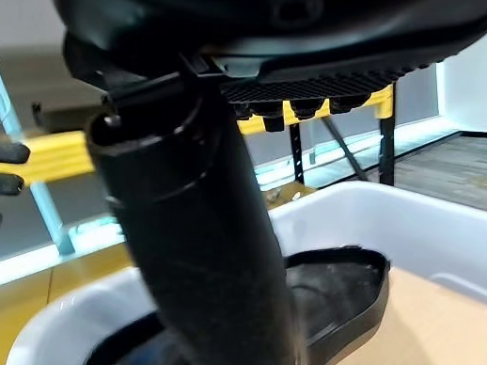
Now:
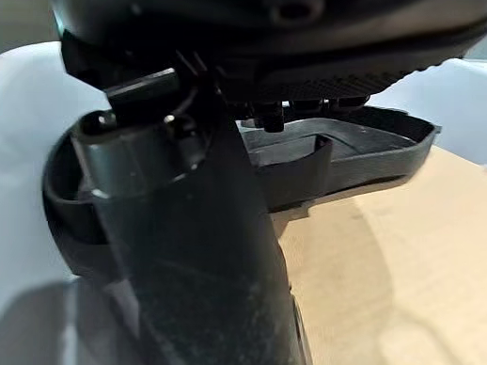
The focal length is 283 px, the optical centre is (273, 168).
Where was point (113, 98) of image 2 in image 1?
on the gripper
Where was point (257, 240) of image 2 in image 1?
on the gripper
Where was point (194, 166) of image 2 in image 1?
on the gripper
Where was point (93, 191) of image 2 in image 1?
on the gripper
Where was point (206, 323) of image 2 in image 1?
on the gripper
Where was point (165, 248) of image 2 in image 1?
on the gripper
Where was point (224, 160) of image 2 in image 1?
on the gripper
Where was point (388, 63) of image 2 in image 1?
on the gripper
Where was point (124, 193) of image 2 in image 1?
on the gripper
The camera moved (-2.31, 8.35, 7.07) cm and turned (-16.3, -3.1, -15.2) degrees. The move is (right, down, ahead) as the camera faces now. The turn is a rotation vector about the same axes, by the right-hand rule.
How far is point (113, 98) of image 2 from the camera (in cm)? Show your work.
In image 1: it moves with the camera, so can't triangulate
Estimated depth ≈ 5.5 cm
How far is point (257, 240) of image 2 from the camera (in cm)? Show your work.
In image 1: it moves with the camera, so can't triangulate
Estimated depth ≈ 6.1 cm
